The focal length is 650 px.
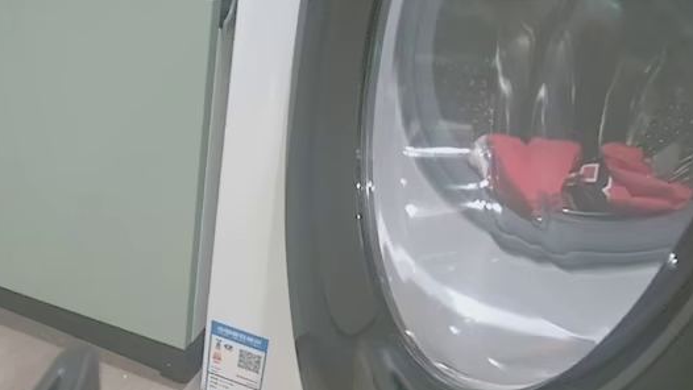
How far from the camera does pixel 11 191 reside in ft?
2.388

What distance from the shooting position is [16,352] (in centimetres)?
81.6

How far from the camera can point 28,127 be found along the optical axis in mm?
693

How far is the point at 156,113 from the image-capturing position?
646 mm

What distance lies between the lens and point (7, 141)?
2.318 ft

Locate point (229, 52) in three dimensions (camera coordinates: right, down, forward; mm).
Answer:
(-107, -128, 614)

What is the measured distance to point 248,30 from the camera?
1.913 feet

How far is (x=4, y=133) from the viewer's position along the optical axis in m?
0.704

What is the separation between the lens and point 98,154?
0.679 metres

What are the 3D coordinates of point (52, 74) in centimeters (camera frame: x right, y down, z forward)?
(-30.1, -12.6, 66.2)

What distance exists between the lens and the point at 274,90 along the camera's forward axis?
0.592 meters
